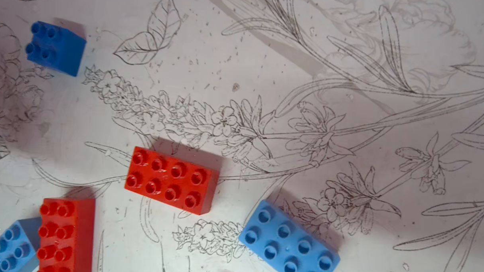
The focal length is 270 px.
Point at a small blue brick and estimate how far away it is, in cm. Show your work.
Location: (275, 237)
Opposite edges: (274, 267), (304, 229)
Span in the image = √((304 - 274)² + (267 - 229)²) = 48 px
Real span ≈ 3.2 cm
Distance from the camera = focal length · real span / span in the image = 270 · 3.2 / 48 = 18.0 cm
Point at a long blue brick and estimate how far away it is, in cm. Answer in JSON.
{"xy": [6, 262], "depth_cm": 21.8}
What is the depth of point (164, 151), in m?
0.220
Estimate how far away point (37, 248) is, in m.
0.220
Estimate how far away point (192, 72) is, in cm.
21.8
